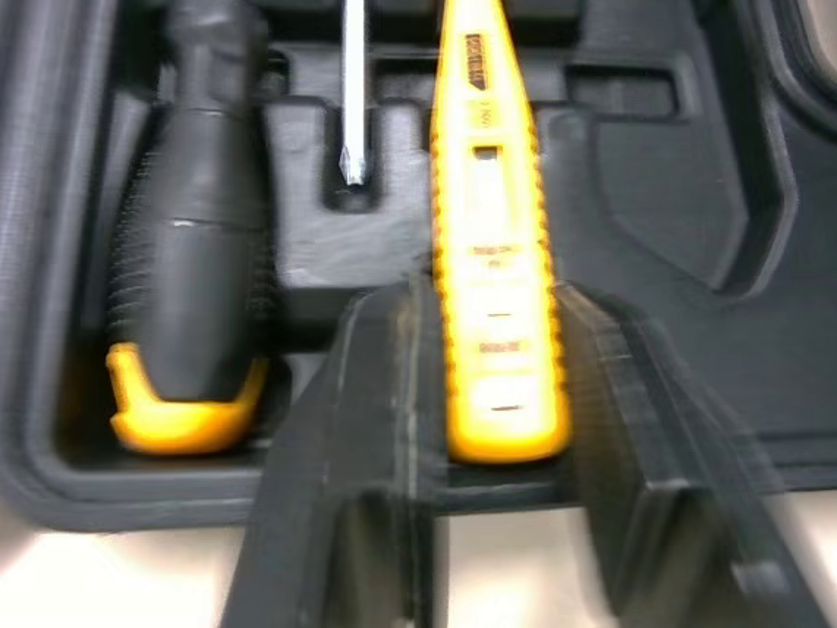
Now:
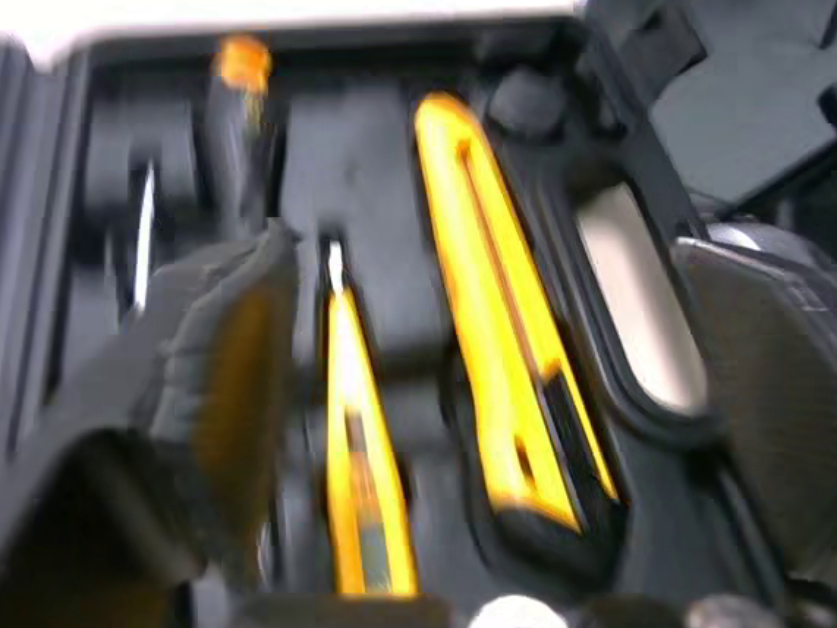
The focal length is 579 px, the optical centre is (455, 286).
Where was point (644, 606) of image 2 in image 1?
on the gripper
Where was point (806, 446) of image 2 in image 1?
on the gripper
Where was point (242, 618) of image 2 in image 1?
on the gripper
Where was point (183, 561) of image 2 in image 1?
on the gripper
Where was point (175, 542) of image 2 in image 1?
on the gripper
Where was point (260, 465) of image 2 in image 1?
on the gripper
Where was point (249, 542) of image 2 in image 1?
on the gripper
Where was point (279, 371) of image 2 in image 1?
on the gripper
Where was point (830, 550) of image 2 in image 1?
on the gripper
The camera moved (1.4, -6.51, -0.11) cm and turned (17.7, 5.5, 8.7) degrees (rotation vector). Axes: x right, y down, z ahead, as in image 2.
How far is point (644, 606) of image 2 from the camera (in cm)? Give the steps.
Same point in image 1: it moves with the camera, so can't triangulate
Estimated depth: about 5.3 cm
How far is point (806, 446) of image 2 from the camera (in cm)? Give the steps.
Same point in image 1: it moves with the camera, so can't triangulate
Estimated depth: about 6.8 cm
